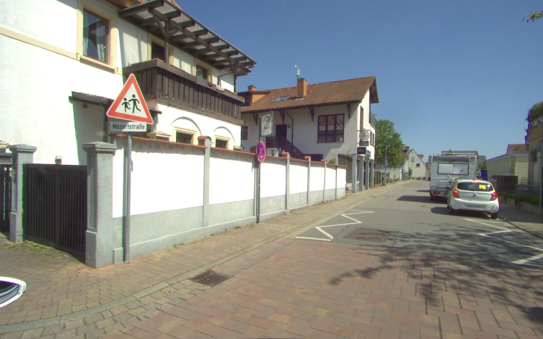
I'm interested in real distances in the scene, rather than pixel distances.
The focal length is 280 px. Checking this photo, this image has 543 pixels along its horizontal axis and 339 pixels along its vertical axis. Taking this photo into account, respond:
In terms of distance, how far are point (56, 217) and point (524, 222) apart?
14183 mm

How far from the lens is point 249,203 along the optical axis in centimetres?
828

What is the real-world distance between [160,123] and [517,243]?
33.3ft

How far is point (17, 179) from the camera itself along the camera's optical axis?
6.48 m

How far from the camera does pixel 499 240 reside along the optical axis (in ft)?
23.1

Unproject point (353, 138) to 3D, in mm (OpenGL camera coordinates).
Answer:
(6435, 2720, -21863)

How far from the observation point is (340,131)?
2281 cm

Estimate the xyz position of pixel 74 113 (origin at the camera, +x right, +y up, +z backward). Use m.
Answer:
(-5.54, 1.65, -7.79)

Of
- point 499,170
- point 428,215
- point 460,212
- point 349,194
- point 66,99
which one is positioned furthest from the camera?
point 499,170

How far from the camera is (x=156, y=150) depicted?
17.2 feet

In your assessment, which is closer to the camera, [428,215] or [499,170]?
[428,215]

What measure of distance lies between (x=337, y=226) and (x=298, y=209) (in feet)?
9.47

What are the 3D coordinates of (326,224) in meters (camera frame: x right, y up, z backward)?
(1.77, -1.54, -8.95)

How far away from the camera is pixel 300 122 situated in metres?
24.0

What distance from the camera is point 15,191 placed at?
5690 mm

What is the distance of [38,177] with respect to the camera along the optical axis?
543 cm

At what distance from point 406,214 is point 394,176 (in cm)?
6087

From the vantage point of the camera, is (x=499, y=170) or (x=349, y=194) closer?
(x=349, y=194)

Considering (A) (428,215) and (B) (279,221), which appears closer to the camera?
(B) (279,221)

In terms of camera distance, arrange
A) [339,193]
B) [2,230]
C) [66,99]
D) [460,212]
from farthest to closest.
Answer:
[339,193], [460,212], [66,99], [2,230]

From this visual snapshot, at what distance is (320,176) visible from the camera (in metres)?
14.0

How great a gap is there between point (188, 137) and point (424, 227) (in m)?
8.45

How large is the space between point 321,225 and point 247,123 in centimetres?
1931
